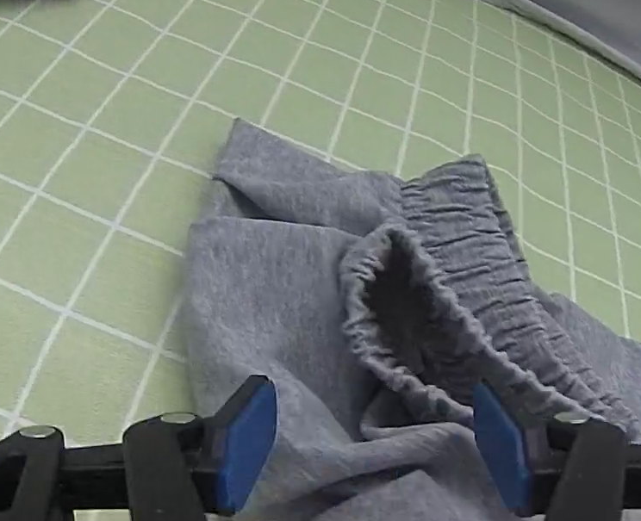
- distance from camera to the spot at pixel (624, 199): 41.7 cm.
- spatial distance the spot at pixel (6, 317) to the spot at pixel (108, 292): 4.3 cm.
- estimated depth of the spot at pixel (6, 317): 22.5 cm.
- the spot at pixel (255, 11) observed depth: 39.5 cm.
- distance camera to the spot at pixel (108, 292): 24.7 cm.
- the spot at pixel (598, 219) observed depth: 39.0 cm.
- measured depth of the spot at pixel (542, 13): 53.4 cm.
